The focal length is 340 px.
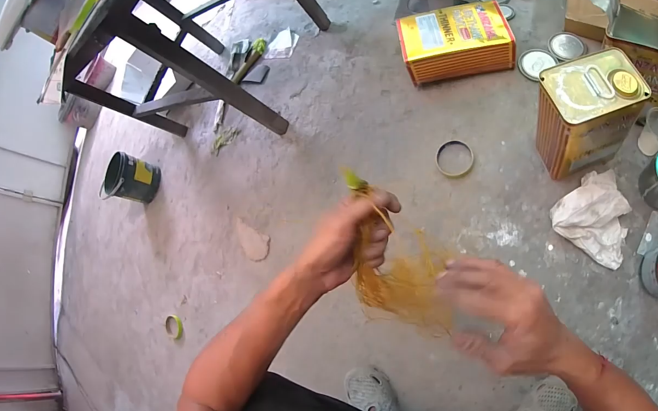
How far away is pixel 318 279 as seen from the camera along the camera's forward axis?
0.341 m

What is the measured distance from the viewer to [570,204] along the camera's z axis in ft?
1.623

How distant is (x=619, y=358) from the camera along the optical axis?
400mm

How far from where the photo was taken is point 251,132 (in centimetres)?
103.0

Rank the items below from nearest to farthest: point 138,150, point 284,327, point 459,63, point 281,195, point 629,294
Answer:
point 284,327 → point 629,294 → point 459,63 → point 281,195 → point 138,150

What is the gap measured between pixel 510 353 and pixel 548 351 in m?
0.041

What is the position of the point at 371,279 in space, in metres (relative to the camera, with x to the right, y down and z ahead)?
(0.047, 0.083, 0.366)

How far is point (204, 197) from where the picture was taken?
1084 millimetres

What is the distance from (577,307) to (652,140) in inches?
16.11

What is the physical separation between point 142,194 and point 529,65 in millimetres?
1386

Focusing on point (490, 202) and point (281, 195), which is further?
point (281, 195)

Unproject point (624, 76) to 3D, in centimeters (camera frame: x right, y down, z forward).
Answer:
(42.0, -21.4, 32.6)

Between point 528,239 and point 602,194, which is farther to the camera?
point 528,239

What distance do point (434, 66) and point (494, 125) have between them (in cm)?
19.2

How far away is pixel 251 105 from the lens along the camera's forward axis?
2.615 ft

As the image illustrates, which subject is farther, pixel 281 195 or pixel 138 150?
pixel 138 150

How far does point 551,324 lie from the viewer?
0.235 meters

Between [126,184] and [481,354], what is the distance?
132.8 cm

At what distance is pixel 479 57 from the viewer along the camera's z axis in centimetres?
64.4

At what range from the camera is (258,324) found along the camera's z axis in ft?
1.102

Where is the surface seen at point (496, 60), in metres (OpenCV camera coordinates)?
(0.361, -0.345, 0.646)

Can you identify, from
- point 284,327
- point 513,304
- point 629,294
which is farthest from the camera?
point 629,294

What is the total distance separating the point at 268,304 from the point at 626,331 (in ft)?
2.090
